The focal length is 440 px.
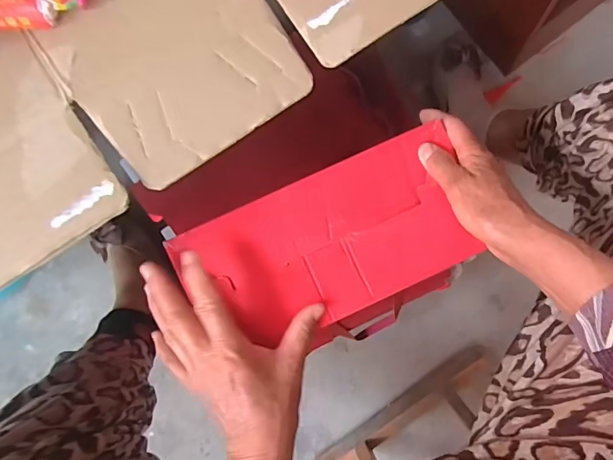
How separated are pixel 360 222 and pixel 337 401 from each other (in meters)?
0.440

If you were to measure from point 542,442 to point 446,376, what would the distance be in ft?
1.113

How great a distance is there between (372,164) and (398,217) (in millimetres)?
52

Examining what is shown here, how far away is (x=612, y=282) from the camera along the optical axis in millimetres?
264

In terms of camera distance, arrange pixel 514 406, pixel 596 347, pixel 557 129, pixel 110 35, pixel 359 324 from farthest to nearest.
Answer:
pixel 359 324 > pixel 557 129 > pixel 514 406 > pixel 110 35 > pixel 596 347

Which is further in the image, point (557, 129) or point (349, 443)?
point (349, 443)

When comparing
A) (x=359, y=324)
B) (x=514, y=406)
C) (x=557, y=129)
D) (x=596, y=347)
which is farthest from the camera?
(x=359, y=324)

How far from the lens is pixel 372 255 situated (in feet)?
1.250

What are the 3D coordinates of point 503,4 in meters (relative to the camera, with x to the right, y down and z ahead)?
(0.338, -0.378, 0.742)

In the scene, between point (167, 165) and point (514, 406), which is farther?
point (514, 406)

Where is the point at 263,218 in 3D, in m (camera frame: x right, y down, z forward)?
(-0.033, -0.008, 0.393)

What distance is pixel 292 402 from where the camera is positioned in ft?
1.113

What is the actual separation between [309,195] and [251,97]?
101mm

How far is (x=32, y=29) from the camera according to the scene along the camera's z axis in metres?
0.318

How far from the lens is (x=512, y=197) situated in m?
0.321

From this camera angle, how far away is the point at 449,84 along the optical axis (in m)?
0.707

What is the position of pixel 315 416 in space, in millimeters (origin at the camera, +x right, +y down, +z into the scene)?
(19, 307, 705)

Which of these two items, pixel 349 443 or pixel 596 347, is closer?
pixel 596 347

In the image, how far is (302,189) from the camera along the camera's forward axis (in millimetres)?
390

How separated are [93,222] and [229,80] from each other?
0.421ft

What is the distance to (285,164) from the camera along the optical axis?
732 mm

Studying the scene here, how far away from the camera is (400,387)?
0.730 metres

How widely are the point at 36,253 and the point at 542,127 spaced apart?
1.616 feet
